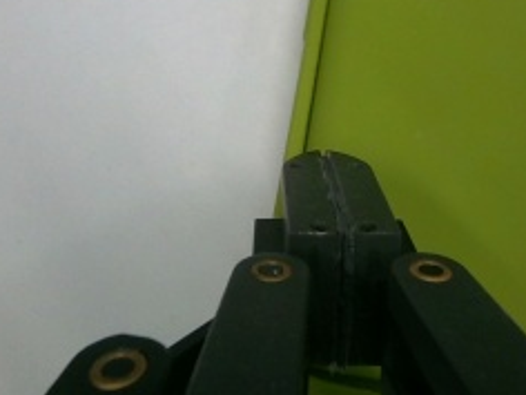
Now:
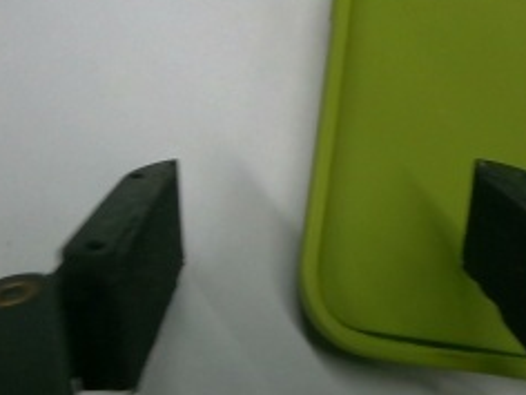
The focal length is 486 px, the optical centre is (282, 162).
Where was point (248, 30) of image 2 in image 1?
[220, 45]
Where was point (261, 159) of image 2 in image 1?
[225, 183]
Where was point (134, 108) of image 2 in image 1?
[101, 129]
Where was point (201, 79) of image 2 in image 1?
[169, 98]
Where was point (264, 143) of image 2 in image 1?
[229, 166]
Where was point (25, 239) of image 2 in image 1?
out of view
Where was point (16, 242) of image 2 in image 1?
out of view
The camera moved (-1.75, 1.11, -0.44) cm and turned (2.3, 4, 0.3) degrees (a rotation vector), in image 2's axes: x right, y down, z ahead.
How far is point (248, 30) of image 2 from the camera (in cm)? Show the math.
Match in image 1: (220, 45)
Lens distortion: small
Corrected for the turn = (220, 45) rotated by (-2.3, -4, -0.3) degrees = (185, 65)
Shift in x = 185 − 248 = -63 px
Pixels from centre = 185 − 282 = -97 px
Depth = (focal length × move right − pixels from centre × move ahead) / shift = (486 × (-1.75) − (-97) × (-0.44)) / (-63) = (-850.5 − 42.68) / (-63) = -893.18 / (-63) = 14.2 cm
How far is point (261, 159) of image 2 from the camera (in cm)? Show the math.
Match in image 1: (225, 183)
Lens distortion: small
Corrected for the turn = (225, 183) rotated by (-2.3, -4, -0.3) degrees = (190, 203)
Shift in x = 190 − 261 = -71 px
Pixels from centre = 190 − 282 = -92 px
Depth = (focal length × move right − pixels from centre × move ahead) / shift = (486 × (-1.75) − (-92) × (-0.44)) / (-71) = (-850.5 − 40.48) / (-71) = -890.98 / (-71) = 12.5 cm
